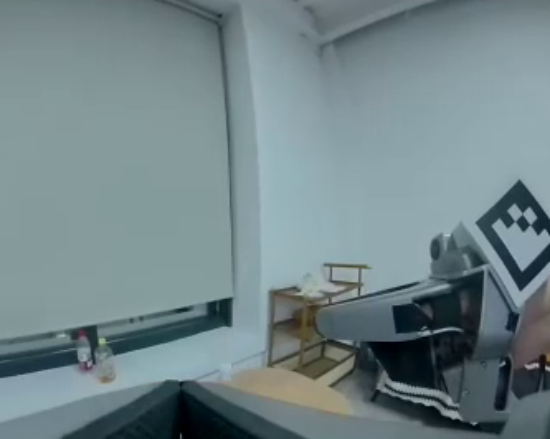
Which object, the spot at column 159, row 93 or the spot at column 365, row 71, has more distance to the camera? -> spot at column 365, row 71
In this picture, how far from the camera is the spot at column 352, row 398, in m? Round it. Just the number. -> 1.4
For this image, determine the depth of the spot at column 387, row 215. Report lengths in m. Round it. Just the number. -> 2.1
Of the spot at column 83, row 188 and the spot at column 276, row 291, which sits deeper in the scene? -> spot at column 276, row 291
